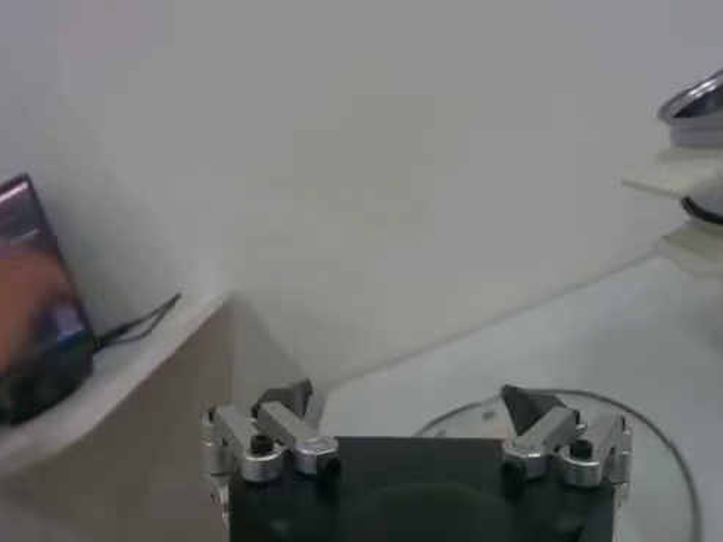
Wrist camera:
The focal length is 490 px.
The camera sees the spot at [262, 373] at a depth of 71.7 cm.
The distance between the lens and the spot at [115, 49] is 60.3 cm.
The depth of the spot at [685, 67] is 54.6 cm.
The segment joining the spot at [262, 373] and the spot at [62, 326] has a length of 26.6 cm.
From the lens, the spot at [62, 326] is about 64.8 cm away.
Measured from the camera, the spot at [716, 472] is 31.0 cm away.
